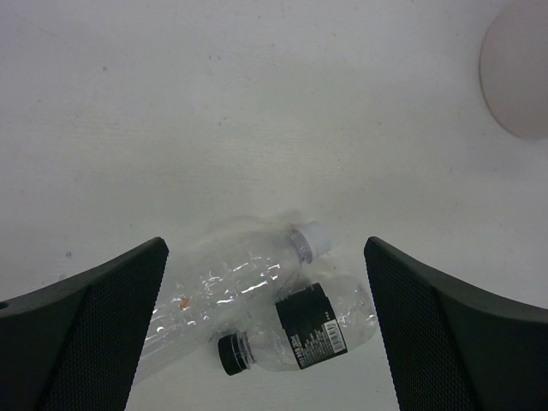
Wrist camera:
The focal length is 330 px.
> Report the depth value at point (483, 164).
37.8 cm
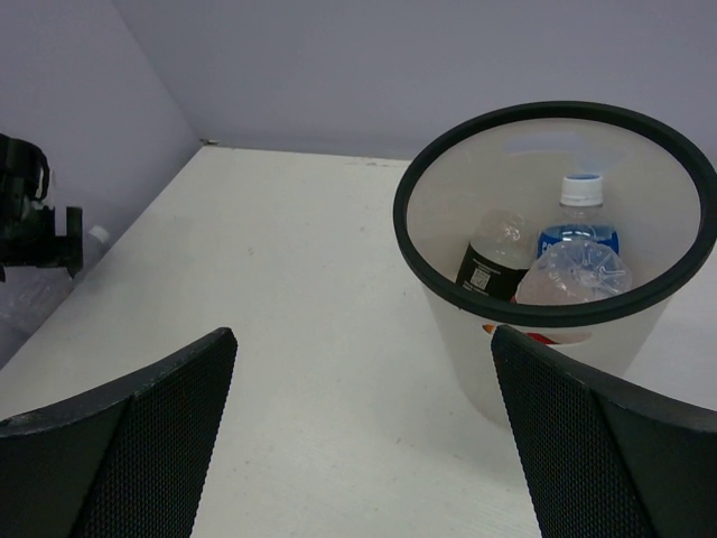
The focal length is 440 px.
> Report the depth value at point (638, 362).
43.9 cm
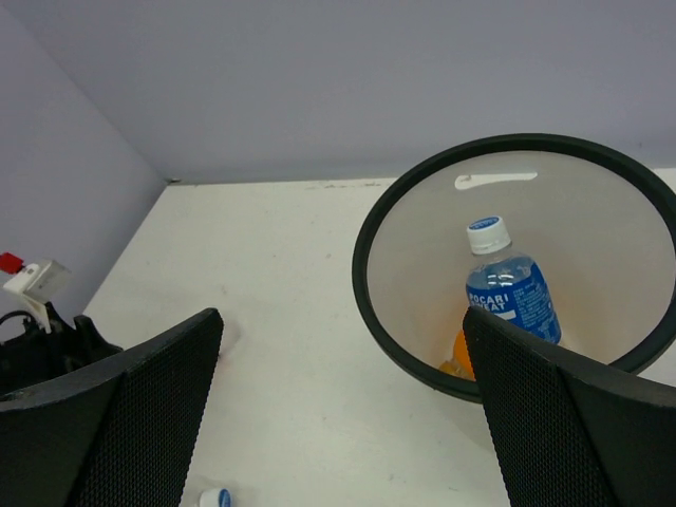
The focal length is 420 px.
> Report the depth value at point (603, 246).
29.9 cm
